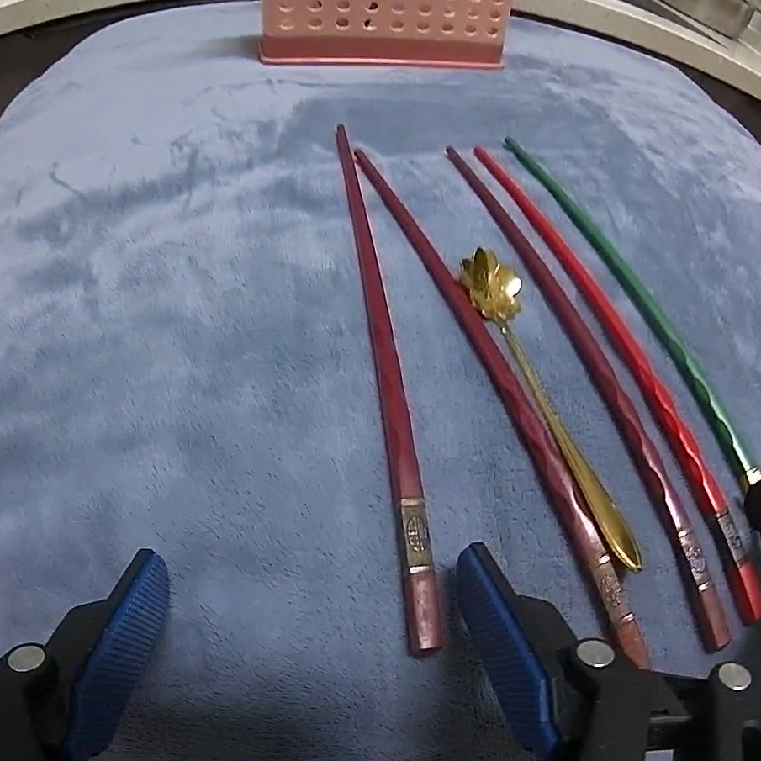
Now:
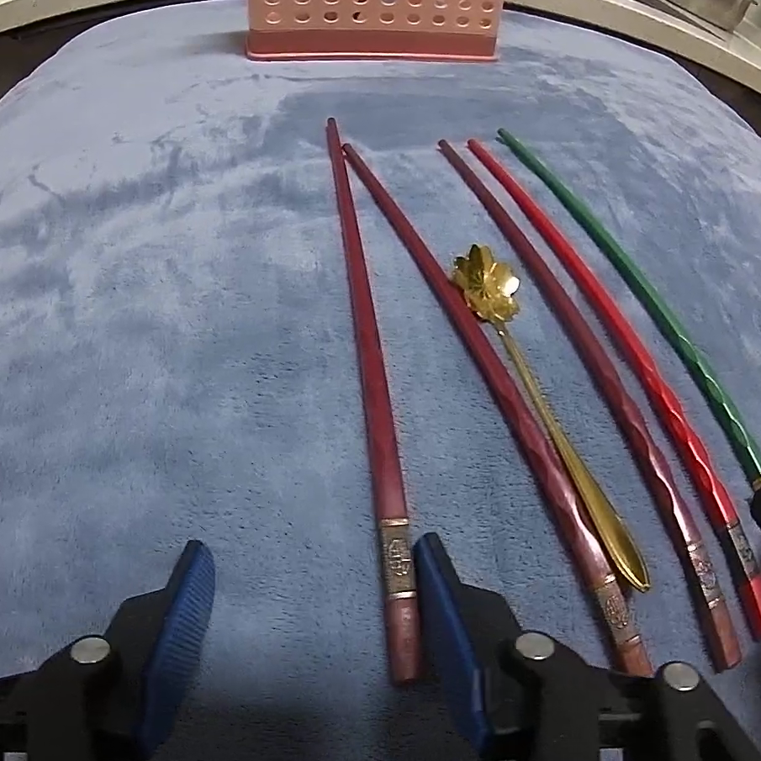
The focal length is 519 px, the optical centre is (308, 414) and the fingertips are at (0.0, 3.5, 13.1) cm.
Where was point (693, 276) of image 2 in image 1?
[687, 280]
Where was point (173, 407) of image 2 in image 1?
[195, 394]
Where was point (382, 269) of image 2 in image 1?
[392, 269]
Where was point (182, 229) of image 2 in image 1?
[202, 228]
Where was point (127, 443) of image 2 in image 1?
[151, 427]
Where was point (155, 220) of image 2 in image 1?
[176, 219]
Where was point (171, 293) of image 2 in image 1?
[193, 288]
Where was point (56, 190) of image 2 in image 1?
[78, 188]
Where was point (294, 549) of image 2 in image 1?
[309, 528]
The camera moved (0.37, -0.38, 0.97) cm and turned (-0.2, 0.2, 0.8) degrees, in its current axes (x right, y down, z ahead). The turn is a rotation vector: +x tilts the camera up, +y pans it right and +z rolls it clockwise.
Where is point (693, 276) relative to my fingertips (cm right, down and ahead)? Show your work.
Same point in image 1: (687, 280)
Lens distortion: significant, but it mostly cancels in the depth
With the camera's turn undone = (687, 280) rotated by (0.2, -0.2, -0.8) degrees = (683, 273)
Shift in x = 683 - 693 = -10 px
Pixels from centre = 683 - 308 = 375 px
Depth = (focal length * move right - pixels from centre * move ahead) / shift = (519 * 0.37 - 375 * 0.97) / (-10) = (192.03 - 363.75) / (-10) = -171.72 / (-10) = 17.2 cm
Right of the camera ~ 16.6 cm
Down from the camera ~ -6.0 cm
Offset = (right, down, depth) - fingertips = (16.6, -6.0, 17.2) - (0.0, 3.5, 13.1) = (16.6, -9.5, 4.1) cm
Between the fingers? no
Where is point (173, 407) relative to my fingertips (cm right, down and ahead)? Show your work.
Same point in image 1: (195, 394)
Lens distortion: small
With the camera's turn undone = (195, 394) rotated by (0.2, -0.2, -0.8) degrees = (193, 394)
Shift in x = 193 - 173 = 20 px
Pixels from centre = 193 - 308 = -115 px
Depth = (focal length * move right - pixels from centre * move ahead) / shift = (519 * 0.37 - (-115) * 0.97) / 20 = (192.03 - (-111.55)) / 20 = 303.58 / 20 = 15.2 cm
Right of the camera = (x - centre x) * depth / focal length = (173 - 308) * 15.2 / 519 = -4.0 cm
Down from the camera = (y - centre y) * depth / focal length = (407 - 414) * 15.2 / 519 = -0.2 cm
Offset = (right, down, depth) - fingertips = (-4.0, -0.2, 15.2) - (0.0, 3.5, 13.1) = (-4.0, -3.7, 2.1) cm
Between the fingers? no
